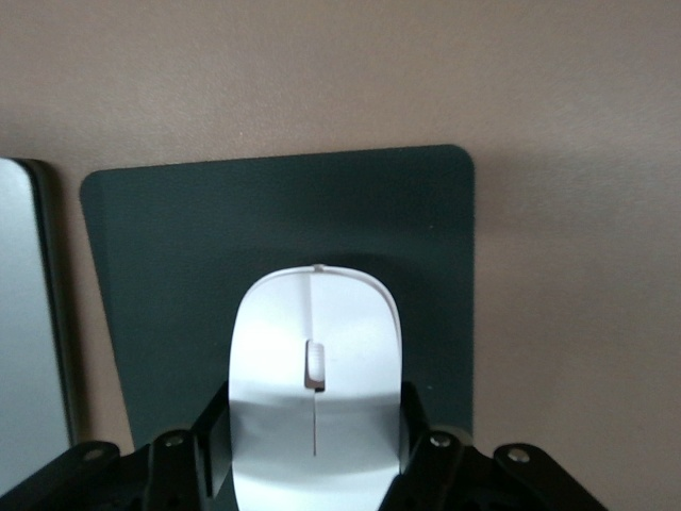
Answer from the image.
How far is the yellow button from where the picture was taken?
I don't see the yellow button anywhere in the frame.
Tell me: the mouse or the surface at (x=447, y=257), which is nearer the camera?
the mouse
